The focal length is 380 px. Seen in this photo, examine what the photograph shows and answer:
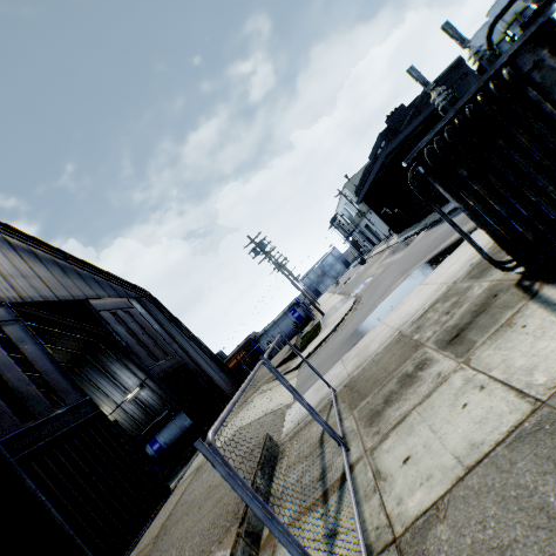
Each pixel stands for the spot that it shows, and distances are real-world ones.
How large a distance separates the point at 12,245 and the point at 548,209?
23387mm

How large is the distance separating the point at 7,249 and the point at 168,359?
10703mm

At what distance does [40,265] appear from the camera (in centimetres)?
2086

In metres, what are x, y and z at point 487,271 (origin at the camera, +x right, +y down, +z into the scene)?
(4.71, -0.15, 8.41)

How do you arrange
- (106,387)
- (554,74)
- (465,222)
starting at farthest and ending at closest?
(106,387)
(465,222)
(554,74)

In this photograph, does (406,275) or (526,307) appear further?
(406,275)

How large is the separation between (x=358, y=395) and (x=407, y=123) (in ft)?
96.4

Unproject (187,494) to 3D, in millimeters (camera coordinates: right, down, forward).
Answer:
(-2900, 6913, 12078)

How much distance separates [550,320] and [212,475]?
996 centimetres

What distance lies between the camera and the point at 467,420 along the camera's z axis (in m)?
4.56

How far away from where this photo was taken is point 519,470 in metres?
3.36

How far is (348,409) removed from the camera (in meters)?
8.20

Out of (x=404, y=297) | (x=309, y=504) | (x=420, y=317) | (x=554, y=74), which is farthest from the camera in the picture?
(x=404, y=297)

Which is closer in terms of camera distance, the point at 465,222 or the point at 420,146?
the point at 420,146

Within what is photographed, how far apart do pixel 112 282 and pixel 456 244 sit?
22.4 metres

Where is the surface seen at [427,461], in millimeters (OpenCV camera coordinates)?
(1801, 2208, 4525)

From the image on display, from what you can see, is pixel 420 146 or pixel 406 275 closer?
pixel 420 146

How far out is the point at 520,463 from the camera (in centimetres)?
342

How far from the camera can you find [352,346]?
14.3 meters

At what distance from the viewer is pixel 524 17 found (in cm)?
4704

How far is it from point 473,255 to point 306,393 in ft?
22.5

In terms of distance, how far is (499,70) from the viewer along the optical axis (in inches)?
212

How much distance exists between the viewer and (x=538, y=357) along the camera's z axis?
4.45m
